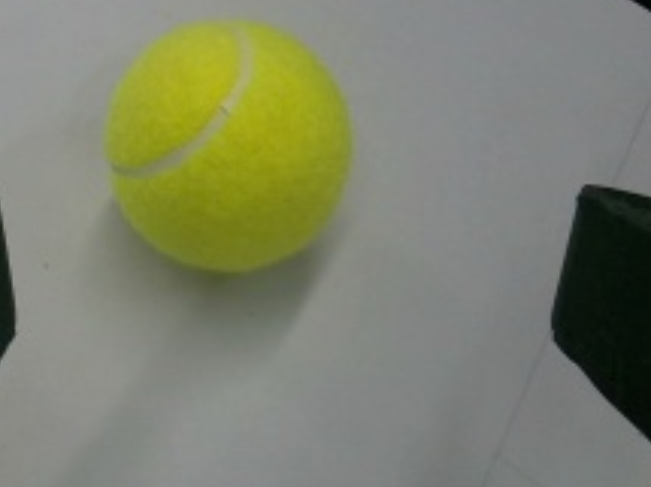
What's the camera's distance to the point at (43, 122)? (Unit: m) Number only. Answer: 0.202
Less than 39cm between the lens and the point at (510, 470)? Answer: Yes
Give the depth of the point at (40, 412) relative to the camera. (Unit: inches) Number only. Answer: 6.2
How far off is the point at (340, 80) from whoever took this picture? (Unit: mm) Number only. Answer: 255
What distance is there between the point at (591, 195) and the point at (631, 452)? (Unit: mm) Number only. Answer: 149
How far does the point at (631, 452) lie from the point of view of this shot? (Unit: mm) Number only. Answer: 214
